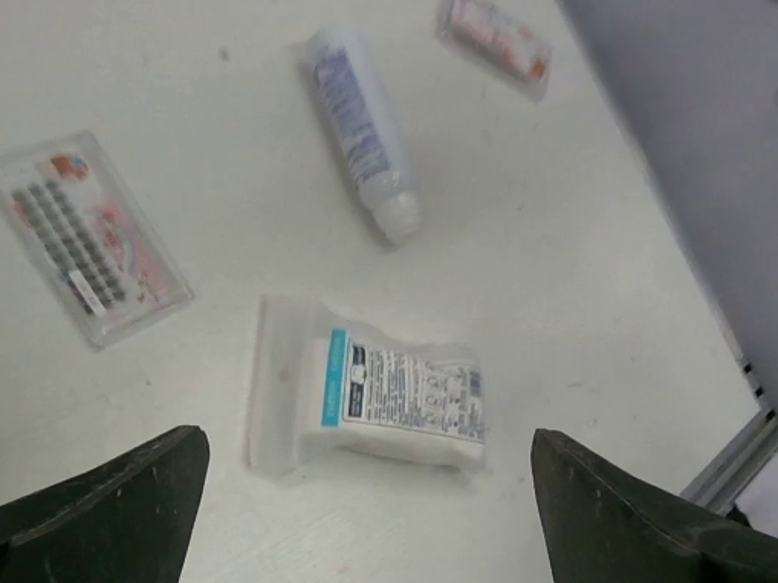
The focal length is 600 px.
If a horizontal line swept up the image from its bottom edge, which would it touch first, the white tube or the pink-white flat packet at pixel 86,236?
the pink-white flat packet

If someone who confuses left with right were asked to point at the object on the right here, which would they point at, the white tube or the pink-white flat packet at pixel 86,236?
the pink-white flat packet

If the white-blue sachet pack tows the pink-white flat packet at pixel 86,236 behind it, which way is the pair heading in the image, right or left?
right

